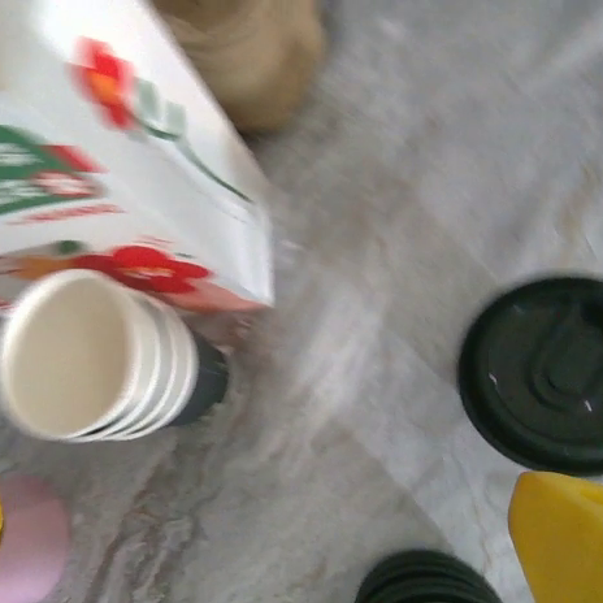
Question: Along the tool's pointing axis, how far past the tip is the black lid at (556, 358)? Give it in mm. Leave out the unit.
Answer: 117

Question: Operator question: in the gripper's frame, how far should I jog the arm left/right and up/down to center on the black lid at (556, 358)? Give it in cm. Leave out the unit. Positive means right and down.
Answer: [12.9, 3.8]

